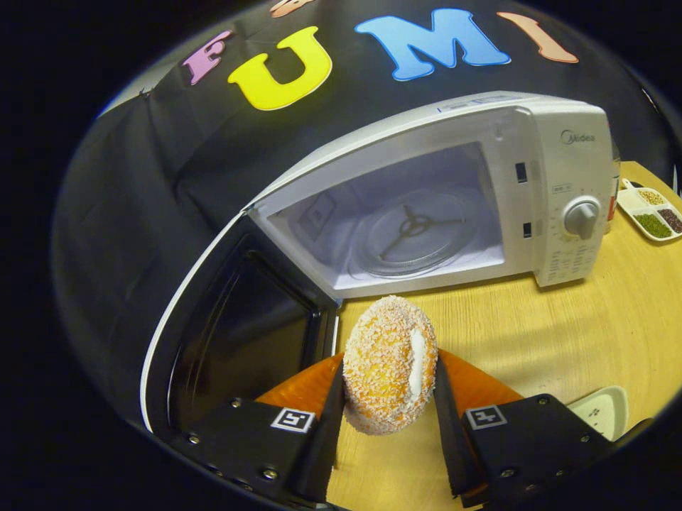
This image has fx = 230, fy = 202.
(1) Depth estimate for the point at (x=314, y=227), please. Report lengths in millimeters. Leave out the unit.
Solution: 376
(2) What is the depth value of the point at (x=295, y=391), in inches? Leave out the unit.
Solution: 3.7
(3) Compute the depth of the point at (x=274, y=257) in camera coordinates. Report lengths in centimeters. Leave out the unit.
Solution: 30.1
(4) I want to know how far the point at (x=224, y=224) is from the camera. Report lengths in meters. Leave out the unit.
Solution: 0.848
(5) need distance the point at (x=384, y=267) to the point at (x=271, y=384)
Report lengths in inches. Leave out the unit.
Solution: 9.4
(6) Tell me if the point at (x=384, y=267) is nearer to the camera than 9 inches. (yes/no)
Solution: No.
